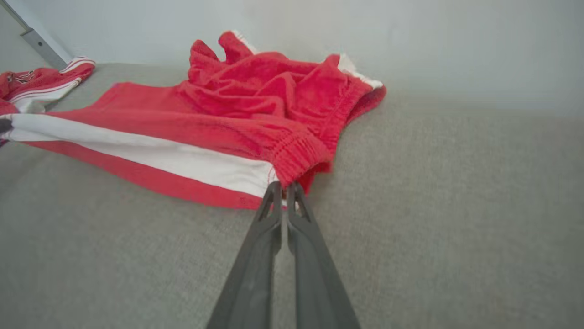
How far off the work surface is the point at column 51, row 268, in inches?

approx. 0.0 inches

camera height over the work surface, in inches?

approx. 5.4 inches

